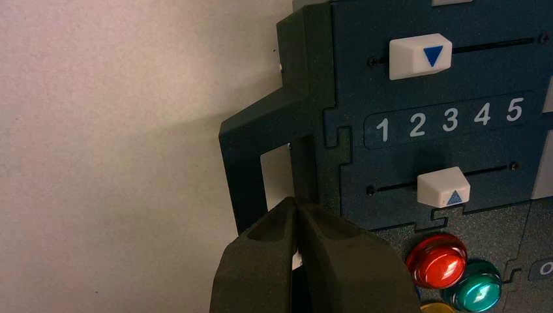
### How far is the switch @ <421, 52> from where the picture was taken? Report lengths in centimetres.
In this image, the depth of the switch @ <421, 52> is roughly 9.6 cm.

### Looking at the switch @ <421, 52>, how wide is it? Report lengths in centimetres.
The switch @ <421, 52> is roughly 1.4 cm across.

